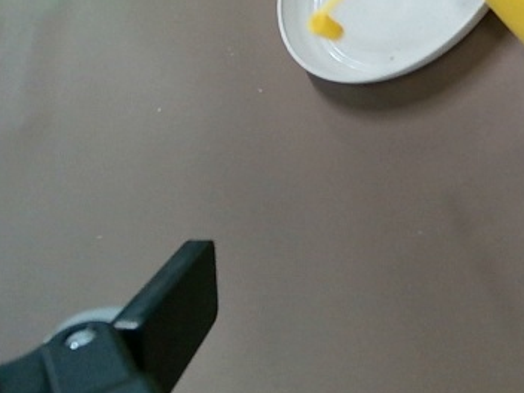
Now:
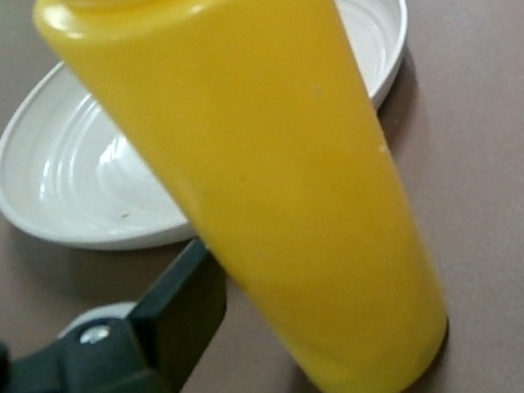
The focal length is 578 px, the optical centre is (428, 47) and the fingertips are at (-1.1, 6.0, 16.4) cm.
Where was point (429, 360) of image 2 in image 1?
out of view
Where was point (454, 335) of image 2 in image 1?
out of view
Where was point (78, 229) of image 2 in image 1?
[371, 72]
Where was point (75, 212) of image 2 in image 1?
[359, 65]
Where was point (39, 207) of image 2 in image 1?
[337, 67]
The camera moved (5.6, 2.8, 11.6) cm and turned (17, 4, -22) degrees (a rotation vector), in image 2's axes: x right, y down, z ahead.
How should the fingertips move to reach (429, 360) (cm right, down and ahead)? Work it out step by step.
Match in image 1: out of view, so can't triangulate
Estimated depth: about 16.3 cm
Right of the camera = (x - centre x) * depth / focal length = (429 - 428) * 16.3 / 578 = 0.0 cm
Down from the camera = (y - centre y) * depth / focal length = (360 - 47) * 16.3 / 578 = 8.8 cm
Offset = (right, down, depth) - fingertips = (0.0, 8.8, 16.3) - (-1.1, 6.0, 16.4) = (1.1, 2.8, -0.1) cm
Is that point where the fingertips would close? no
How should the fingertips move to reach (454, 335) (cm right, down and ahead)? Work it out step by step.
Match in image 1: out of view, so can't triangulate
Estimated depth: about 17.3 cm
Right of the camera = (x - centre x) * depth / focal length = (454 - 428) * 17.3 / 578 = 0.8 cm
Down from the camera = (y - centre y) * depth / focal length = (335 - 47) * 17.3 / 578 = 8.6 cm
Offset = (right, down, depth) - fingertips = (0.8, 8.6, 17.3) - (-1.1, 6.0, 16.4) = (1.9, 2.6, 0.9) cm
Is that point where the fingertips would close? no
